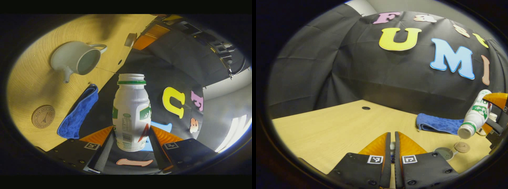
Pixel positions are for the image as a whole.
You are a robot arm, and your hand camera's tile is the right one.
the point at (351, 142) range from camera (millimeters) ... 224
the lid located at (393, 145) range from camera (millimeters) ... 95
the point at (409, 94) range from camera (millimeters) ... 610
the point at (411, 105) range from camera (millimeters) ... 619
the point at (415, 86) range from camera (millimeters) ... 588
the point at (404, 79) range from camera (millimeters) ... 615
